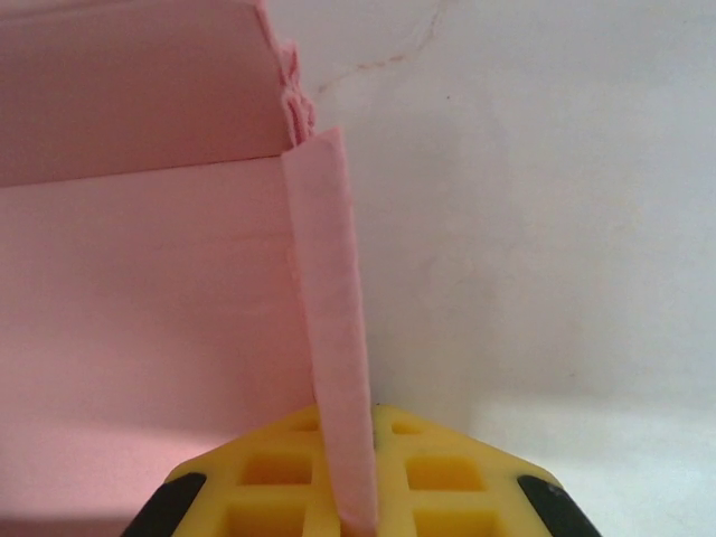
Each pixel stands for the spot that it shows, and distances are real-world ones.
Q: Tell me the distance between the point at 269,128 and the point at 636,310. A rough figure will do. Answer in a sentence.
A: The segment joining the point at 269,128 and the point at 636,310 has a length of 3 inches.
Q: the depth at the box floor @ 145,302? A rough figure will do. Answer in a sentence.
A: From the lens, the box floor @ 145,302 is about 3 inches away.
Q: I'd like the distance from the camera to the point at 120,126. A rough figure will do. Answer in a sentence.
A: Measured from the camera, the point at 120,126 is 3 inches away.
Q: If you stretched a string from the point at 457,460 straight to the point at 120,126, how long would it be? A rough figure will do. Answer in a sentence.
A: The distance separating the point at 457,460 and the point at 120,126 is roughly 3 inches.
